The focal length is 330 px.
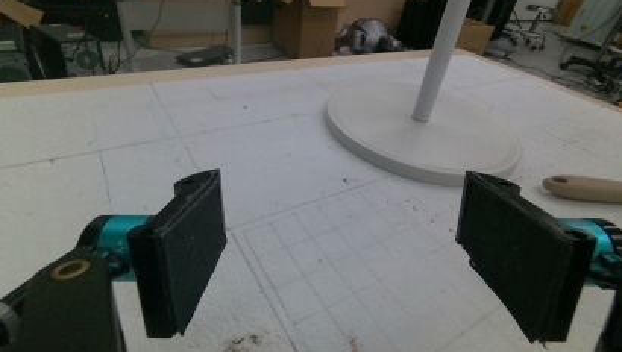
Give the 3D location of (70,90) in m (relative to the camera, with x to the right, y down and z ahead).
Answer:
(-0.258, -0.092, 0.349)

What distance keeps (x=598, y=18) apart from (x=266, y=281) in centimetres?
464.5

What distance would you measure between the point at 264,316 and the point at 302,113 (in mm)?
242

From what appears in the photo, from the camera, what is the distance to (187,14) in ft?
5.907

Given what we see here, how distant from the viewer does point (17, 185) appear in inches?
8.94

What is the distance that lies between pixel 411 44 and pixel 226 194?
3038mm

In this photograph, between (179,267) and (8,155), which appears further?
(8,155)

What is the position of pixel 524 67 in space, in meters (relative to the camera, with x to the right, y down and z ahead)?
(1.913, -0.974, 2.933)

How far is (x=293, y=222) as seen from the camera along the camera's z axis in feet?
0.753

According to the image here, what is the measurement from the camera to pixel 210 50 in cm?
218.0

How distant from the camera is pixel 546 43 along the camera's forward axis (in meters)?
3.740

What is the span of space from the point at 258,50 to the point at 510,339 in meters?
2.567

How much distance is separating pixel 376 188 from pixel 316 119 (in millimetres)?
122

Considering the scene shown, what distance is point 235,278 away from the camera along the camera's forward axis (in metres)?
0.188

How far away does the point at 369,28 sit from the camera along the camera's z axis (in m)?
2.431

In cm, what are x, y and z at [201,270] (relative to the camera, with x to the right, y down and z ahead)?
(-2.8, 2.4, 8.3)

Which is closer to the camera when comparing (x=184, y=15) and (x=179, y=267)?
(x=179, y=267)

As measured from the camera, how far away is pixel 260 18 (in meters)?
2.479

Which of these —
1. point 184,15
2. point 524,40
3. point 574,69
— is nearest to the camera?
point 184,15

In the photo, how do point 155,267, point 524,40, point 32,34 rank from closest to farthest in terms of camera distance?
point 155,267 < point 32,34 < point 524,40

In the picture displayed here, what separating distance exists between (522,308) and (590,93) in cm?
335.4

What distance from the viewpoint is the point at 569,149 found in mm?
367

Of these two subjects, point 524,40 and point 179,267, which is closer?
point 179,267
